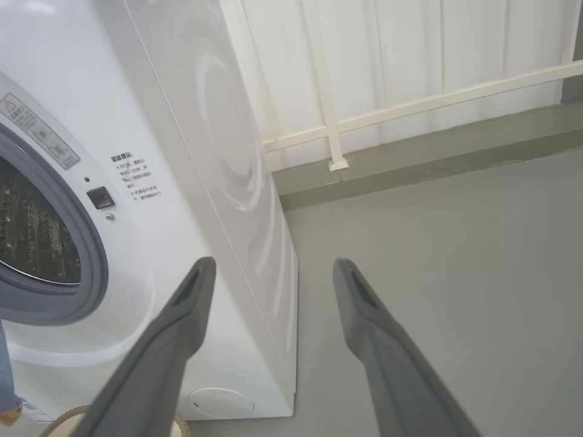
Where in the image can you see a white railing?

(447,98)

Are the camera and the floor at (321,271) more than 190 centimetres apart?

Nope.

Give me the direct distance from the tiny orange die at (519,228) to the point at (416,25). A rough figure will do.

No tiny orange die in view.

camera to the point at (235,198) distance pls
A rough figure will do.

42 centimetres.

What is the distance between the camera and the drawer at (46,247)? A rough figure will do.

Not in view.

